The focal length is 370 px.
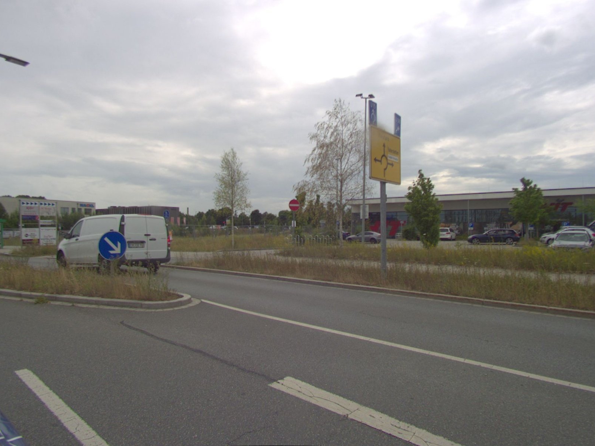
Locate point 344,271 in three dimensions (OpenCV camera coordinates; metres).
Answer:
(1.30, 1.31, 10.34)

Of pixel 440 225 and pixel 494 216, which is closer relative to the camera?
pixel 440 225

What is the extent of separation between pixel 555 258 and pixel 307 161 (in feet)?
41.5

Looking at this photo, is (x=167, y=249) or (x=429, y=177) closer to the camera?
(x=167, y=249)

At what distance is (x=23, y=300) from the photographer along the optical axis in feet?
22.7

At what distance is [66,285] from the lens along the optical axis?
761 cm

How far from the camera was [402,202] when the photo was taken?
193ft

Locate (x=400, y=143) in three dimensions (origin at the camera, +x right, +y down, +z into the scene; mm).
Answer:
(3041, -2295, 11141)

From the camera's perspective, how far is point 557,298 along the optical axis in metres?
7.28

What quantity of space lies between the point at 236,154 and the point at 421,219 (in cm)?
1274

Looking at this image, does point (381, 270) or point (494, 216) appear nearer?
point (381, 270)

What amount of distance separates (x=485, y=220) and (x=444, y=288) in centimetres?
5465

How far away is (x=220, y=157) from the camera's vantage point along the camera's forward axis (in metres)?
25.3

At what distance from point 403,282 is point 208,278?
5.50 m

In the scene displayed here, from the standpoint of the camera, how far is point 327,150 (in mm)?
19226

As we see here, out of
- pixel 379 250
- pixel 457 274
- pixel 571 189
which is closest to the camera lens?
pixel 457 274

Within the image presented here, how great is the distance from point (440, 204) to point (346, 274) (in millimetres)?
13909

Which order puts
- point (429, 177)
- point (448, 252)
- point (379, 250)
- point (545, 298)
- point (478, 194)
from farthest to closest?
point (478, 194), point (429, 177), point (379, 250), point (448, 252), point (545, 298)

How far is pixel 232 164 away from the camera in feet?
82.5

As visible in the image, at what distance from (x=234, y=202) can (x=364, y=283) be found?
1689 centimetres

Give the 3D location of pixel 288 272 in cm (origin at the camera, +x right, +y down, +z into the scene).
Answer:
(-30, 152, 1172)

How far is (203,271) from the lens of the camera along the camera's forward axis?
12794 mm

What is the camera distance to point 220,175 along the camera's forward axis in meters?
25.2
